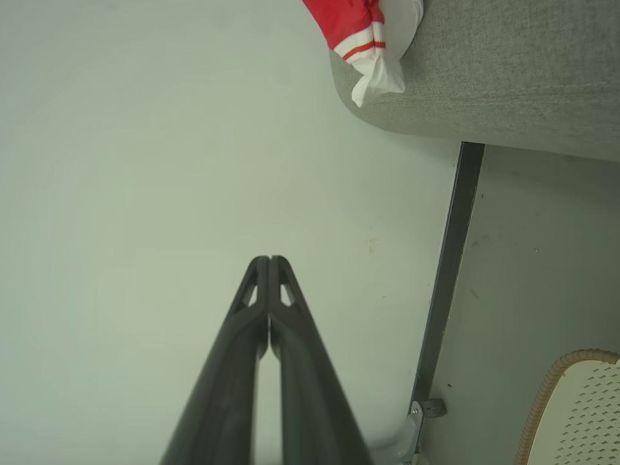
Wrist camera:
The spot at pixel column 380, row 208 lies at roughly 0.61 metres from the camera.
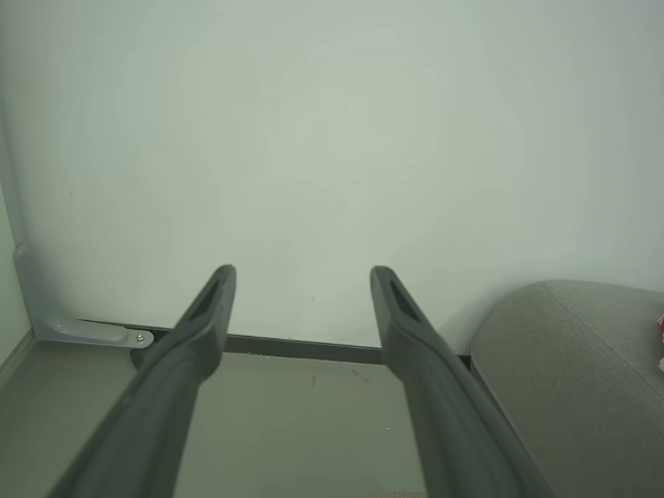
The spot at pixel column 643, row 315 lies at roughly 0.58 metres from the camera.
